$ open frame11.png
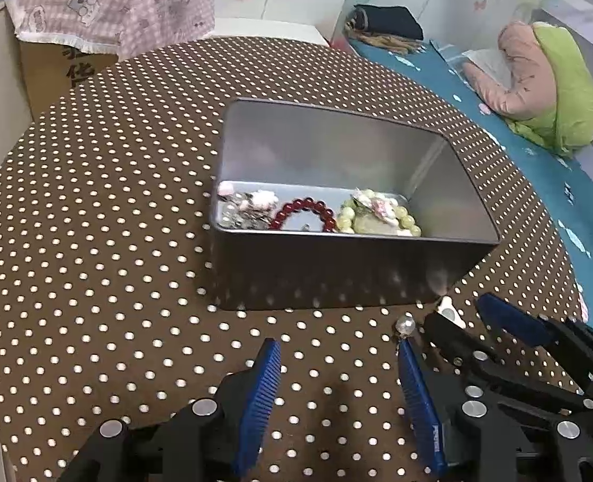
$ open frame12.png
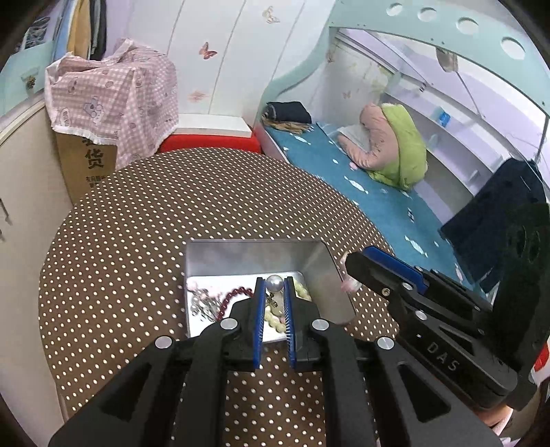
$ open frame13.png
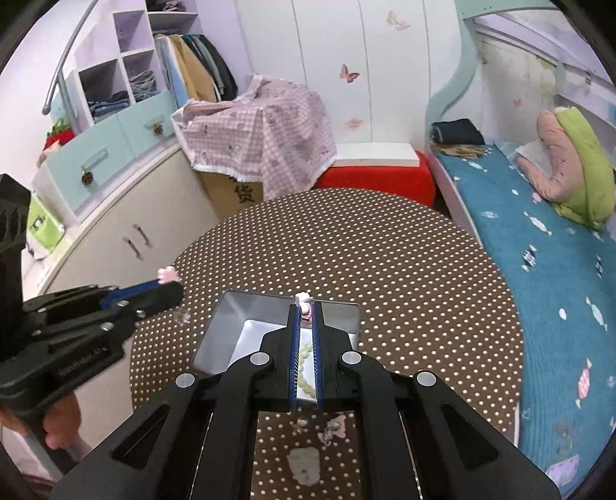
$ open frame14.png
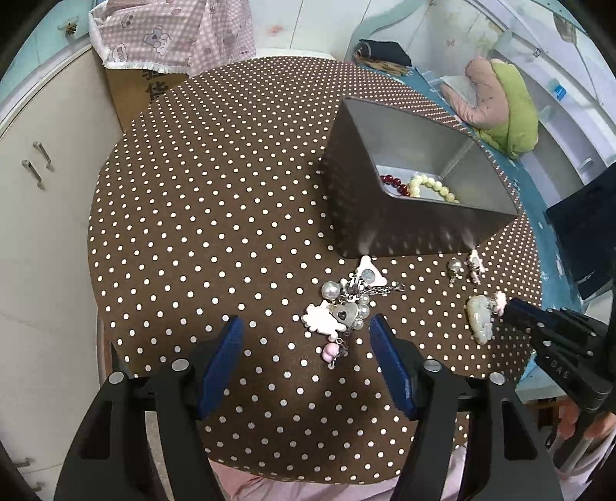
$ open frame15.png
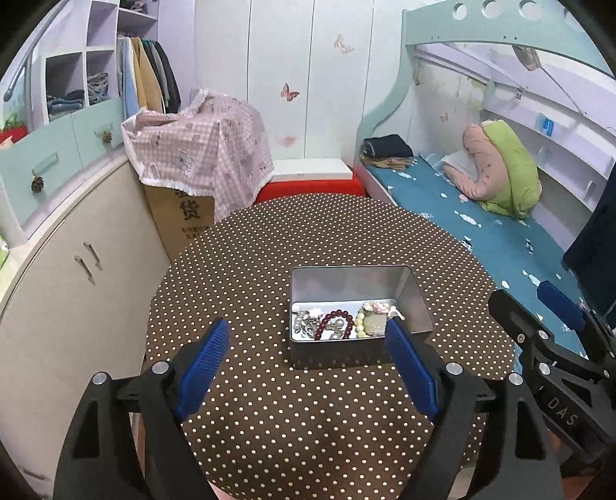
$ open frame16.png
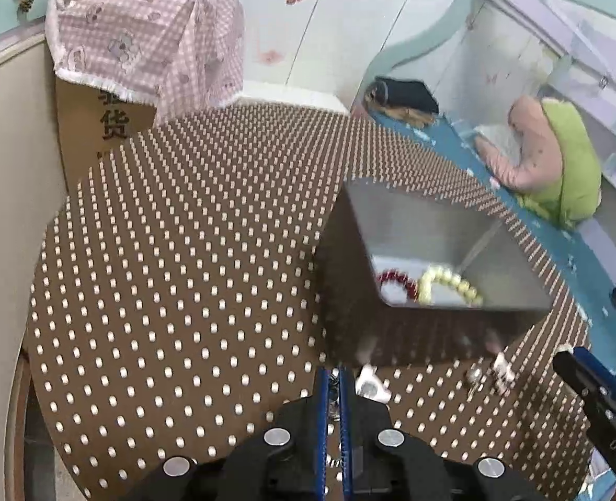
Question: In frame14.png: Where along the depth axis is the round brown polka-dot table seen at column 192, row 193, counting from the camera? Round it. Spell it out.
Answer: six inches

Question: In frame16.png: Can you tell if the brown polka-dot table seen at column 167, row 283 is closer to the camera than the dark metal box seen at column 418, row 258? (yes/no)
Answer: yes

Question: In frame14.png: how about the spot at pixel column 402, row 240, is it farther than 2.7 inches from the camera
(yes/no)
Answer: yes

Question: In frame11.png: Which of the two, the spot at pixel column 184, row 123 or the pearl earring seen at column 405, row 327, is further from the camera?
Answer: the spot at pixel column 184, row 123

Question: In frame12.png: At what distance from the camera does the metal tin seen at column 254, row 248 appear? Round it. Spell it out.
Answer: eight inches

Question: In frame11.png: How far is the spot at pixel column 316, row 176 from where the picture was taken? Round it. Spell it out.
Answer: nine inches

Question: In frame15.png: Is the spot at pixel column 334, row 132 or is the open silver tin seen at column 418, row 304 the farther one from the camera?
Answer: the spot at pixel column 334, row 132

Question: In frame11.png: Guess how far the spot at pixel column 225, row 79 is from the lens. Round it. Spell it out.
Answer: twelve inches

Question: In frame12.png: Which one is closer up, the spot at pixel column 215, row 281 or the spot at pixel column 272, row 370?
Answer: the spot at pixel column 272, row 370

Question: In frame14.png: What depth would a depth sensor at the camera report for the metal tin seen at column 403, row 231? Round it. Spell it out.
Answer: five inches

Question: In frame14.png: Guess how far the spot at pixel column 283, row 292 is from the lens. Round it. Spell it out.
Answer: six inches

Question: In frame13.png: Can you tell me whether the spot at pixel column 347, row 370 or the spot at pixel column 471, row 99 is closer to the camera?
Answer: the spot at pixel column 347, row 370

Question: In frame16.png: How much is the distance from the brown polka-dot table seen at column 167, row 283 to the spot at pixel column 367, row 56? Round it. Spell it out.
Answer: sixty-seven inches

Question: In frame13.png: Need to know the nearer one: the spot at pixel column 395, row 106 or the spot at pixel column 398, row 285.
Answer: the spot at pixel column 398, row 285

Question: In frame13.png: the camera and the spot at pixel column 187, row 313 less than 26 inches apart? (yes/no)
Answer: yes

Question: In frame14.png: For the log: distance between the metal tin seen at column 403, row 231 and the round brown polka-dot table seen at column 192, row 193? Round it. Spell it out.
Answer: six inches

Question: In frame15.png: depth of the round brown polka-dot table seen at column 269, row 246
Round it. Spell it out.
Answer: sixteen inches

